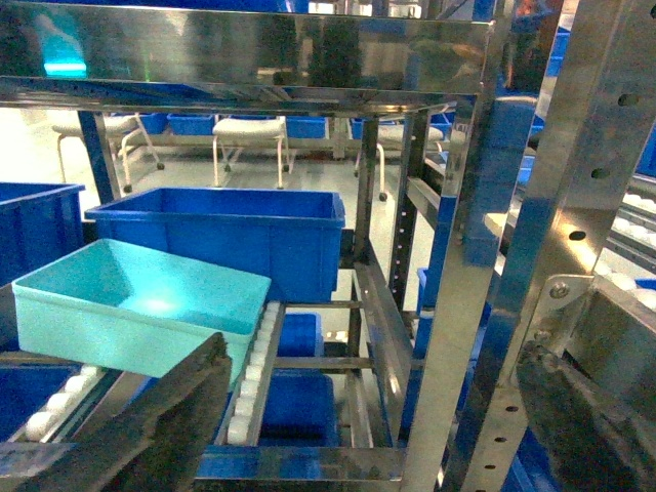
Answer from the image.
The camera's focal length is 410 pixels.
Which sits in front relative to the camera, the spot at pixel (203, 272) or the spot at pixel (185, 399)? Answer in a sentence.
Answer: In the depth comparison of the spot at pixel (203, 272) and the spot at pixel (185, 399), the closer one is the spot at pixel (185, 399).
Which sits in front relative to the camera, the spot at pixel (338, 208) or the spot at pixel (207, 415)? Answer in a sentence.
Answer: In the depth comparison of the spot at pixel (338, 208) and the spot at pixel (207, 415), the closer one is the spot at pixel (207, 415).
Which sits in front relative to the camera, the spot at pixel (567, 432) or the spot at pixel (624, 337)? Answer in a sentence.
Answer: In the depth comparison of the spot at pixel (567, 432) and the spot at pixel (624, 337), the closer one is the spot at pixel (567, 432).
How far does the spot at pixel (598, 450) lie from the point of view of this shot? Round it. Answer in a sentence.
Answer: The estimated depth of the spot at pixel (598, 450) from the camera is 7 centimetres.
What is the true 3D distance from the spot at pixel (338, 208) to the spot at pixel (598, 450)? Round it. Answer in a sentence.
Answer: The spot at pixel (598, 450) lies at a distance from the spot at pixel (338, 208) of about 82 centimetres.
